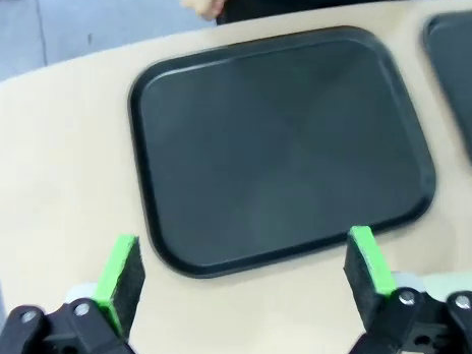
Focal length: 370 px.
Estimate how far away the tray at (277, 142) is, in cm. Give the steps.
Actual size ≈ 26.6 cm
Edges: (254, 41), (303, 253)
Apparent size = √((303 − 254)² + (253 − 41)²) = 218 px
Depth = focal length × actual size ÷ apparent size = 370 × 26.6 ÷ 218 = 45.1 cm
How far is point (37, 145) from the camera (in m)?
0.426
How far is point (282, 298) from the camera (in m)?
0.381
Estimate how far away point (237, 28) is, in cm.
48.0
